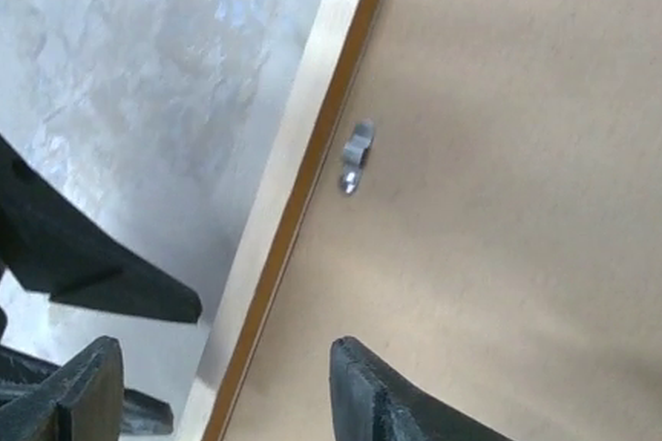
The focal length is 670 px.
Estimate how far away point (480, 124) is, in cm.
18.3
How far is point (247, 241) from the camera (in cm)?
23.4
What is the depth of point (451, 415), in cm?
9.8
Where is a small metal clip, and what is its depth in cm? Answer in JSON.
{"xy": [362, 133], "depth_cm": 20.8}
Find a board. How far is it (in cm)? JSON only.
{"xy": [592, 251], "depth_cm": 16.2}
